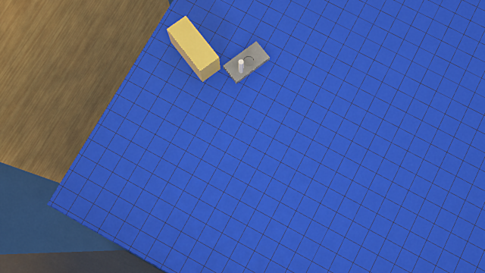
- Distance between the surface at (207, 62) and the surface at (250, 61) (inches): 3.9
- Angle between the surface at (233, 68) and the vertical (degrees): 89
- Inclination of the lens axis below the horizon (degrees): 78
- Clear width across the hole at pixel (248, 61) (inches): 0.8
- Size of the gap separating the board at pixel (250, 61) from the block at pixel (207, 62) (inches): 0.2
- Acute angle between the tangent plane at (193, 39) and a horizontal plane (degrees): 0
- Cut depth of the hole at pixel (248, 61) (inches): 0.2
